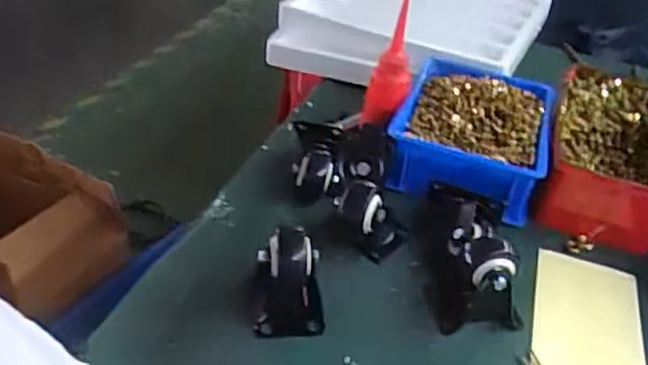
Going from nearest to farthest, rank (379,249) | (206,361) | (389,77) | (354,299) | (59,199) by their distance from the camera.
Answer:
(206,361) → (354,299) → (379,249) → (389,77) → (59,199)

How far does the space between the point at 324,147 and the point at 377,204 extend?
0.401 ft

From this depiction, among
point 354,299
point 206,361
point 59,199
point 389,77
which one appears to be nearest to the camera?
point 206,361

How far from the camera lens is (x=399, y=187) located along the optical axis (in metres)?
0.614

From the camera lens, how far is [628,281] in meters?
0.554

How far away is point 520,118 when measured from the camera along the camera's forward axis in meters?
0.650

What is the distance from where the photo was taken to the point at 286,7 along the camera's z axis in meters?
0.840

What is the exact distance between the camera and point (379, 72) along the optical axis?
2.184 ft

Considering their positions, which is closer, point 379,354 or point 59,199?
point 379,354

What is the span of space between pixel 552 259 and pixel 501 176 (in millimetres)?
87

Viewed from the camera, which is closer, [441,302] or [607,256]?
[441,302]

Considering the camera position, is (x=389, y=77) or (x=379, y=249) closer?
(x=379, y=249)

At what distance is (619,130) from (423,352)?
38.4 centimetres

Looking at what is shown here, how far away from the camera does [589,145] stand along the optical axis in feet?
2.256

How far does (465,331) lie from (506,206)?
0.457ft

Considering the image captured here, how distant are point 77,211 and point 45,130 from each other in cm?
95.9

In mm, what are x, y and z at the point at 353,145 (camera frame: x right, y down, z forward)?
(29, -36, 616)

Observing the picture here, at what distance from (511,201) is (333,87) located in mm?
327

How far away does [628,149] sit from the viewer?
26.94 inches

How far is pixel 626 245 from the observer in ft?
1.945

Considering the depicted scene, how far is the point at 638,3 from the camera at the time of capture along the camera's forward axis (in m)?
1.202

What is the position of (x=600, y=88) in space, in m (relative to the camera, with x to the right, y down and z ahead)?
(0.320, -0.109, 0.724)

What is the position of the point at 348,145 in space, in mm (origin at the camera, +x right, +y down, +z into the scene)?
(24, -37, 619)
